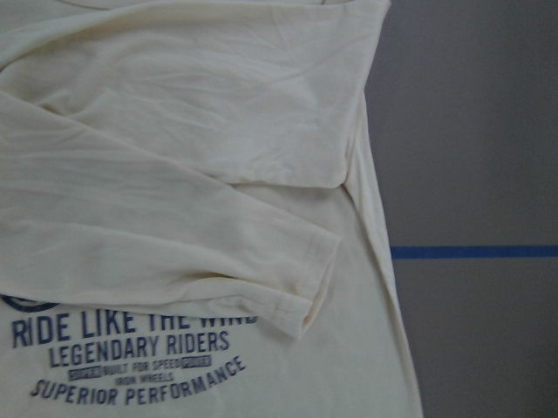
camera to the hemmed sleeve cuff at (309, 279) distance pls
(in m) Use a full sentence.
The estimated depth of the hemmed sleeve cuff at (309, 279) from the camera is 0.293 m.
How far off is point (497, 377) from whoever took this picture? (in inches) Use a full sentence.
Measured from the camera, point (497, 377) is 12.7 in away.
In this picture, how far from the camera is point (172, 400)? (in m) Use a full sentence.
Looking through the camera, point (172, 400) is about 0.259 m away.
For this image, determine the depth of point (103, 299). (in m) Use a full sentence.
Measured from the camera, point (103, 299) is 0.262 m away.
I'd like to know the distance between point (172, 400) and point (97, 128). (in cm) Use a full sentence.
Going straight from point (172, 400) to point (97, 128) covers 18.6 cm.
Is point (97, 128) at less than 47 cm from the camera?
yep
